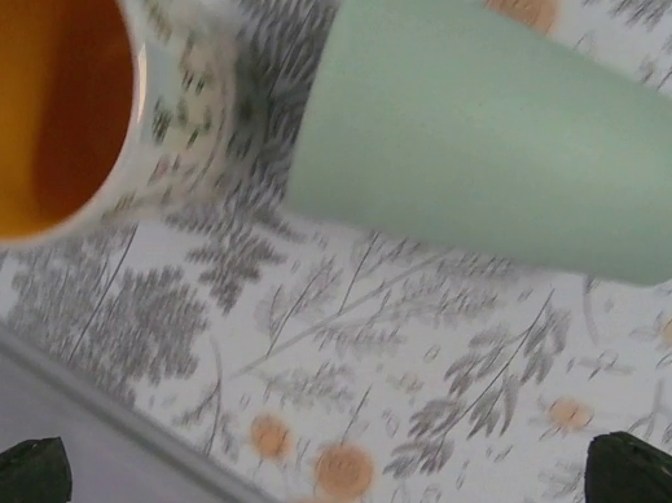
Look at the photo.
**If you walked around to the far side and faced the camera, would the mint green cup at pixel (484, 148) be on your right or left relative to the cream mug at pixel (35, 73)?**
left

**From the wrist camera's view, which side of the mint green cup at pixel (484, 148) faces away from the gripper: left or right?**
right

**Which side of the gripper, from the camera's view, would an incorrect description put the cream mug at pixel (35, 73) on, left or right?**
right

